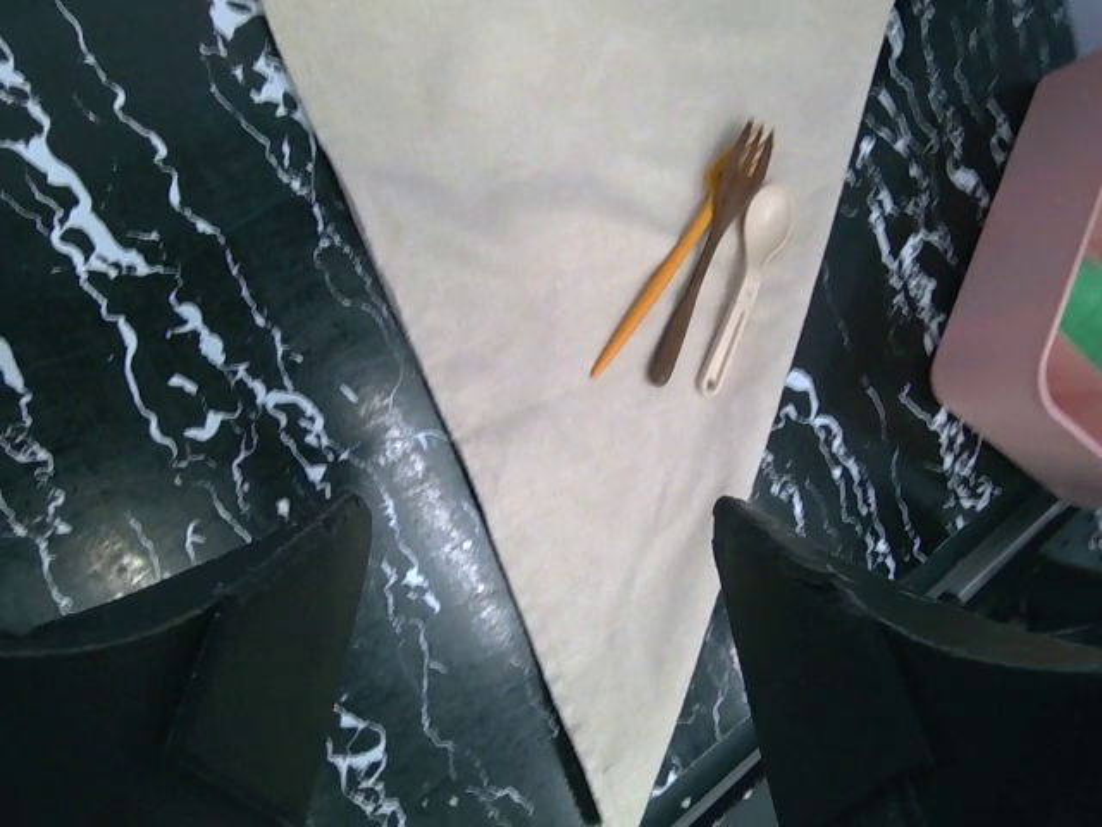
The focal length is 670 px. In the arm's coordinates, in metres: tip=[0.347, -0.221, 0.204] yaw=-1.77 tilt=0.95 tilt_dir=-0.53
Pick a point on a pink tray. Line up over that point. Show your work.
Pink tray: at (1011, 378)
Going straight down, the gripper lands at: (379, 461)
Error right in the image ≈ 0.378 m
Error up in the image ≈ 0.054 m
Image right, in the arm's axes = (cos(yaw), sin(yaw)) = (cos(-1.77), sin(-1.77)) = (-0.198, -0.980)
Image up, in the arm's axes = (-sin(yaw), cos(yaw)) = (0.980, -0.198)
Move = error right × image right + error up × image up = 0.378 × (-0.198, -0.980) + 0.054 × (0.980, -0.198) = (-0.022, -0.381) m
Target = tip + move = (0.347, -0.221) + (-0.022, -0.381) = (0.325, -0.602) m
Distance to move = √((-0.022)² + (-0.381)²) = 0.382 m
Lined up before moving (within 0.02 m)? 0.382 ≥ 0.02, so no
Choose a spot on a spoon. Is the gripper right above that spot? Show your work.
Spoon: at (767, 223)
Going straight down, the gripper lands at: (379, 461)
Error right in the image ≈ 0.222 m
Error up in the image ≈ 0.143 m
Image right, in the arm's axes = (cos(yaw), sin(yaw)) = (cos(-1.77), sin(-1.77)) = (-0.198, -0.980)
Image up, in the arm's axes = (-sin(yaw), cos(yaw)) = (0.980, -0.198)
Move = error right × image right + error up × image up = 0.222 × (-0.198, -0.980) + 0.143 × (0.980, -0.198) = (0.096, -0.246) m
Target = tip + move = (0.347, -0.221) + (0.096, -0.246) = (0.443, -0.467) m
Distance to move = √(0.096² + (-0.246)²) = 0.264 m
Lined up (within 0.02 m)? 0.264 ≥ 0.02, so no
